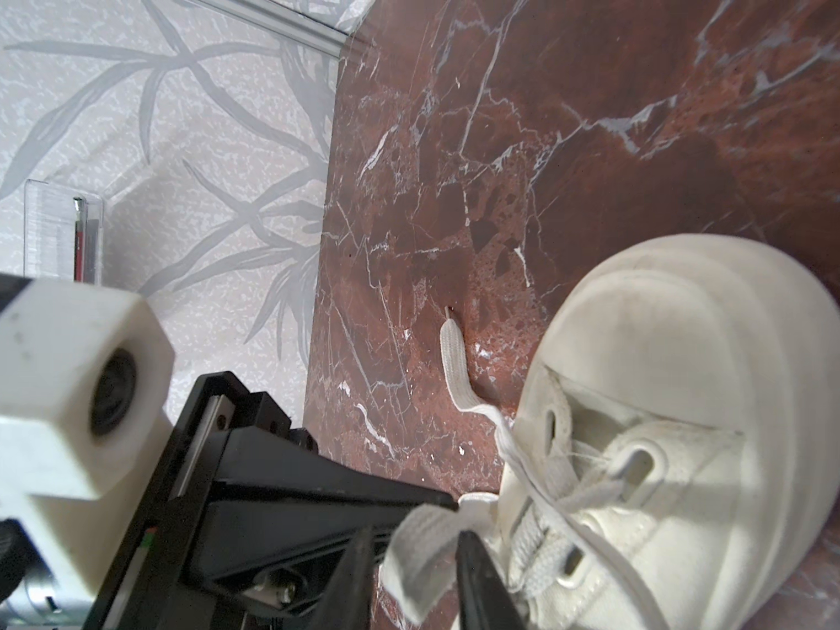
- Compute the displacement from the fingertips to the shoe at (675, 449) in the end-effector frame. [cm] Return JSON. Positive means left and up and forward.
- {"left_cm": -7.6, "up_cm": 1.3, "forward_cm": 1.8}
